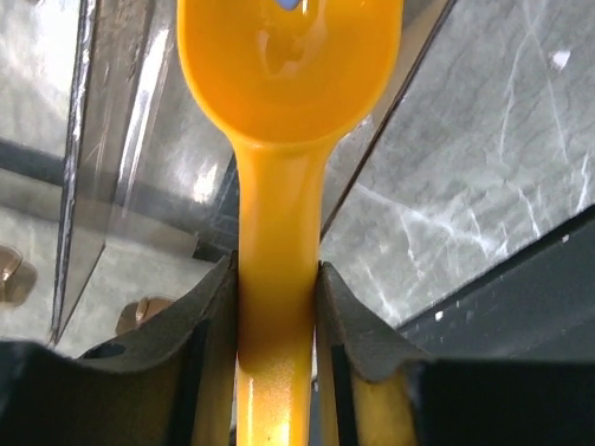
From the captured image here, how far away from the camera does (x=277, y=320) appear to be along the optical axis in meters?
0.131

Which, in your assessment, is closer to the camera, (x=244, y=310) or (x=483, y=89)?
(x=244, y=310)

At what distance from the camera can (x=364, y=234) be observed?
0.755ft

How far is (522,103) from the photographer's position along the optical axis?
0.183m

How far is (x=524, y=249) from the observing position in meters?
0.233

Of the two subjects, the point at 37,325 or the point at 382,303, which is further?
the point at 37,325

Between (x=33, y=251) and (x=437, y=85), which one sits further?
(x=33, y=251)

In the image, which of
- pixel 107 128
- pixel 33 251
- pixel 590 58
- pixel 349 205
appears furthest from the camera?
pixel 33 251

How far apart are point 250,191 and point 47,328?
23.0 cm

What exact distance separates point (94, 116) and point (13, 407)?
0.581 ft

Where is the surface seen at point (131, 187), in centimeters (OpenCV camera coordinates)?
(-7.7, -1.7, 21.6)

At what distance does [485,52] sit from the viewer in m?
0.170

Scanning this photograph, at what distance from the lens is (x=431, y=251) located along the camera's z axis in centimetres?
23.6

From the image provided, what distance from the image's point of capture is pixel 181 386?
74 mm

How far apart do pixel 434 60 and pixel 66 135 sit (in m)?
0.155

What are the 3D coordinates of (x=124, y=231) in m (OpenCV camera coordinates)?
(-0.088, 0.004, 0.235)

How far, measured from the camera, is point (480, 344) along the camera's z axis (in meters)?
0.279

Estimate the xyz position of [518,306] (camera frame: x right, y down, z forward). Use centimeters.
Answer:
(12.3, 4.7, 25.7)

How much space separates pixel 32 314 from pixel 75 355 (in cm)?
4.4

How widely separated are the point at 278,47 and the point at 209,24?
0.064ft

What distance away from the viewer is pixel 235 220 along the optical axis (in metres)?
0.226

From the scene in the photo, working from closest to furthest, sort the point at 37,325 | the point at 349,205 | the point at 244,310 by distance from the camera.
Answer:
the point at 244,310 → the point at 349,205 → the point at 37,325

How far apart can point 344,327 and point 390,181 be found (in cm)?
12.8
